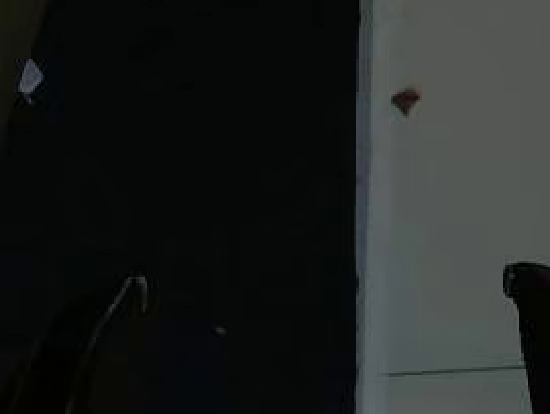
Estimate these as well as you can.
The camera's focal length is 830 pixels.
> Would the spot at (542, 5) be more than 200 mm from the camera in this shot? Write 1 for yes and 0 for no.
1
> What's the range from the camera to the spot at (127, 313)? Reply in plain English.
The spot at (127, 313) sits about 98 mm away.
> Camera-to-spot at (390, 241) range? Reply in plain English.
Somewhere near 619 mm.
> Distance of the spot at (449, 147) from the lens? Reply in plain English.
It's roughly 589 mm from the lens.
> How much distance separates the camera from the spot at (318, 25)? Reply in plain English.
541 mm or so.
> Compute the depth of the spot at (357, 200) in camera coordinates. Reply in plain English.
It's roughly 599 mm from the lens.
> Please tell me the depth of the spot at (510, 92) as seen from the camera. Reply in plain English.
I'd say 574 mm.
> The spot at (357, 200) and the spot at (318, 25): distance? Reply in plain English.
It comes to 132 mm.
